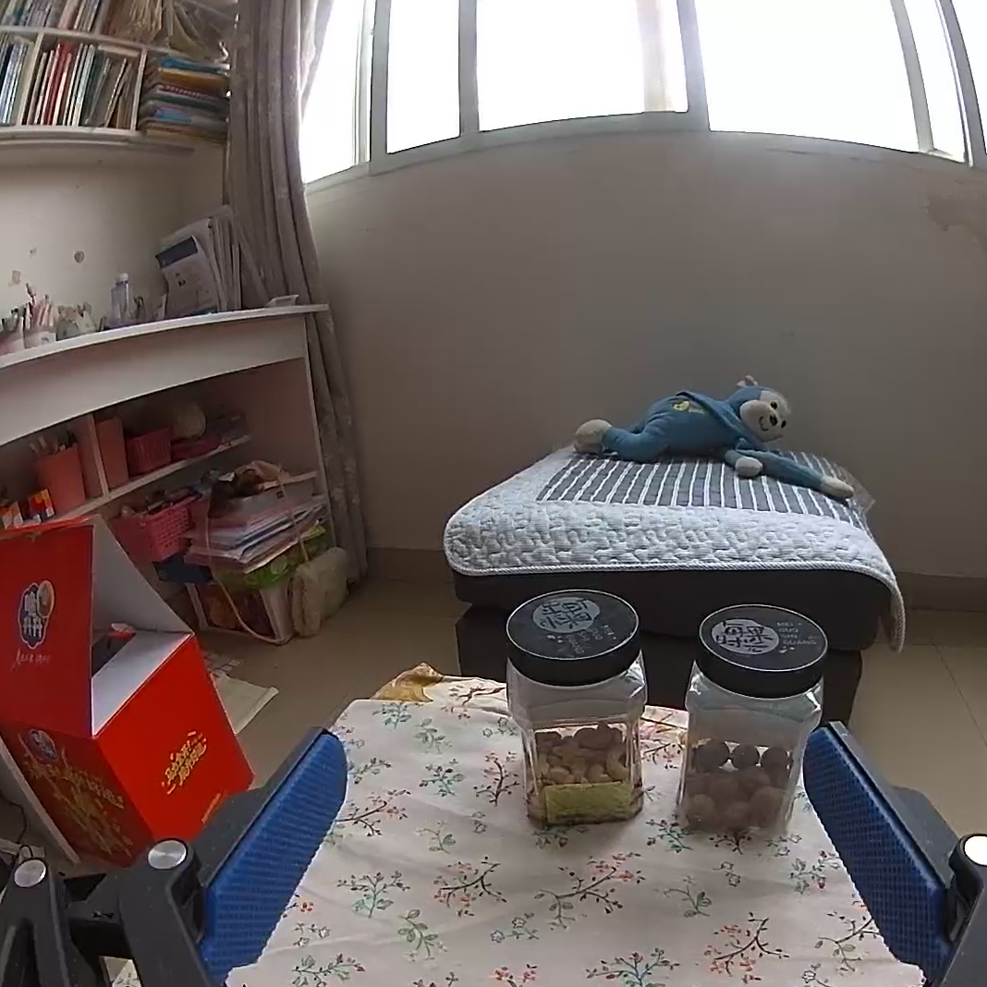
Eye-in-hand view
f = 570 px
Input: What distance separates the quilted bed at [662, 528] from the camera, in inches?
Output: Roughly 26.3 inches from the viewpoint.
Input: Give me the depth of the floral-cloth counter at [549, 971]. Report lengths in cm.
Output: I'd estimate 30.1 centimetres.
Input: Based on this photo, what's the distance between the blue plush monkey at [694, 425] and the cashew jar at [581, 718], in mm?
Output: Straight line: 655 millimetres.
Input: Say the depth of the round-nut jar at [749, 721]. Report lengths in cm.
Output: Around 34.9 centimetres.
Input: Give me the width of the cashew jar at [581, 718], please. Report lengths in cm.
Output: Close to 9.1 centimetres.
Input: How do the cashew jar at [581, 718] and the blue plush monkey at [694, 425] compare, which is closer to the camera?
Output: Pretty sure it's the cashew jar.
